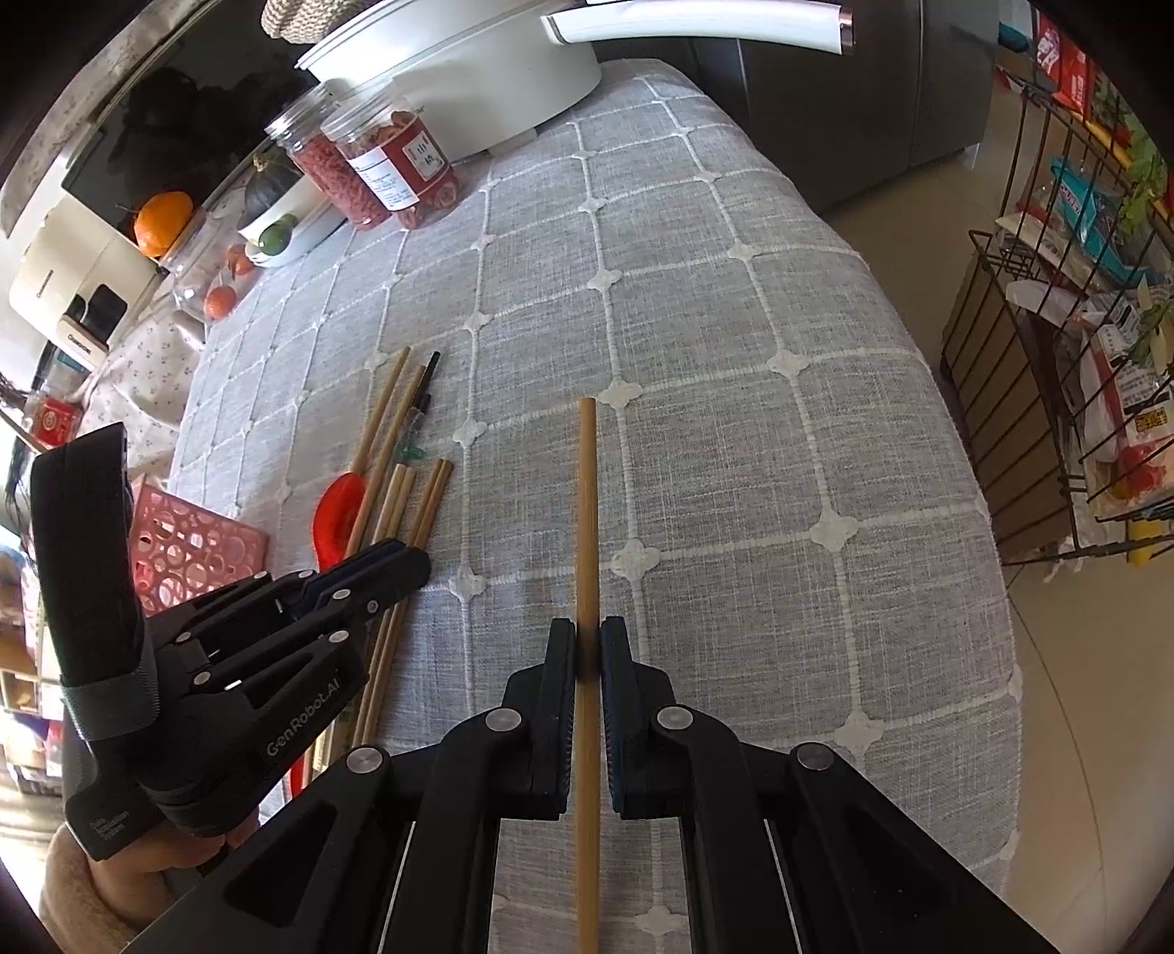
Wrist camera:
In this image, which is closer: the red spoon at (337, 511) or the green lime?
The red spoon is the nearer one.

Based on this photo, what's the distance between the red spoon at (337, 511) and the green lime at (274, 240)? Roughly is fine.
Looks like 0.27m.

